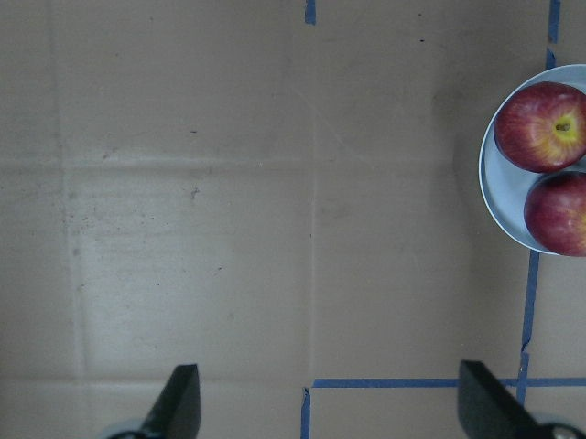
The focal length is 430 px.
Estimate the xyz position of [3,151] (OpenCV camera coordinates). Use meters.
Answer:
(-0.292, -0.070, 0.424)

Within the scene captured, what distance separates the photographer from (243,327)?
17.91 inches

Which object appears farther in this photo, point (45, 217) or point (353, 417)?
point (353, 417)

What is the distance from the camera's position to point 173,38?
40.9cm

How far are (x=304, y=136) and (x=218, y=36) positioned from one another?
126mm

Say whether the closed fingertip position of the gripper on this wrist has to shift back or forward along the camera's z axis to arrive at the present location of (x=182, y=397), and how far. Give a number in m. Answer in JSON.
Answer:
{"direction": "back", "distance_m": 0.034}

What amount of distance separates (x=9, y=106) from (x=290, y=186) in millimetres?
289

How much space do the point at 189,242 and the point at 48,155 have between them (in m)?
0.165

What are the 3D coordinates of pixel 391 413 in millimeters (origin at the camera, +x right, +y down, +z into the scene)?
(108, 215, 472)

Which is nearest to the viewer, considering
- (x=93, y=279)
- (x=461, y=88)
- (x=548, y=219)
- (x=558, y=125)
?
(x=558, y=125)

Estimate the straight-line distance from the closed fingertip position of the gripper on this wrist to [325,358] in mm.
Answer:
315

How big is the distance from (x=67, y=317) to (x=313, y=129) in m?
0.326

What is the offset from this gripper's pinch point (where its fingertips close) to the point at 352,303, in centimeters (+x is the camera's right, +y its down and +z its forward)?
(4.9, 3.0, 29.1)

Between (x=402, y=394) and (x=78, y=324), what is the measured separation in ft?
1.178

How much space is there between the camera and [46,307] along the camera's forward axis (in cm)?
44.9

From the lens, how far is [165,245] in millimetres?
440

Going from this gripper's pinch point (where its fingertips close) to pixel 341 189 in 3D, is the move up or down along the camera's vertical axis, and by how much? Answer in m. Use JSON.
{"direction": "up", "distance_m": 0.089}

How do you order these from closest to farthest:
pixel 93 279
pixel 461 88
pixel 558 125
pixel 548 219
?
1. pixel 558 125
2. pixel 548 219
3. pixel 461 88
4. pixel 93 279

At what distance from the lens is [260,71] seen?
414mm

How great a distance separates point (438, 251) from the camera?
1.455 feet

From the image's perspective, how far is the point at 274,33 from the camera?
40.9cm

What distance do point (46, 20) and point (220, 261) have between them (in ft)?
0.941

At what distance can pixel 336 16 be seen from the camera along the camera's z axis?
1.334 ft

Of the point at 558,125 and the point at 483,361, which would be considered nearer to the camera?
the point at 558,125

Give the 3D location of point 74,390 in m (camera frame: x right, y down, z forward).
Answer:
(-0.240, 0.186, 0.464)

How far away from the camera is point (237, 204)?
434 millimetres
